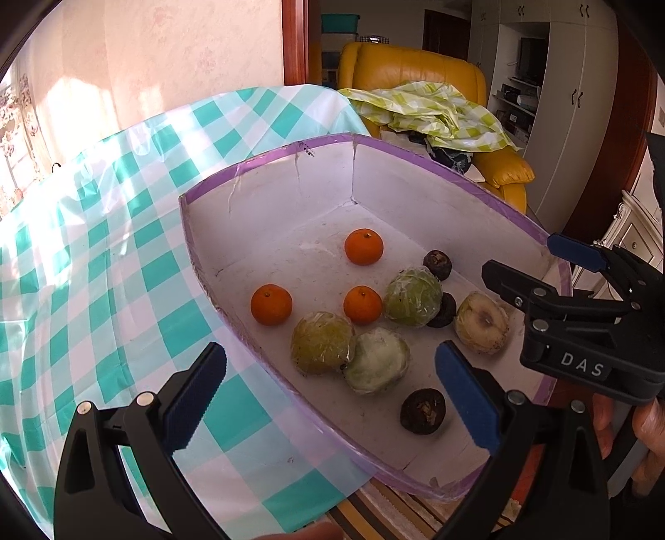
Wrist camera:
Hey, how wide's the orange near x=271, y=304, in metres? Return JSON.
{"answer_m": 0.041}
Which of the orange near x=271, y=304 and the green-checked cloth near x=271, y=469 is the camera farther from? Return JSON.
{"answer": "orange"}
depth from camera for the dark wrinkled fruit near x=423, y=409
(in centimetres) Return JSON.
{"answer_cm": 17.5}
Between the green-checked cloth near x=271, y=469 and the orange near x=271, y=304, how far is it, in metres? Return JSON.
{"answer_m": 0.152}
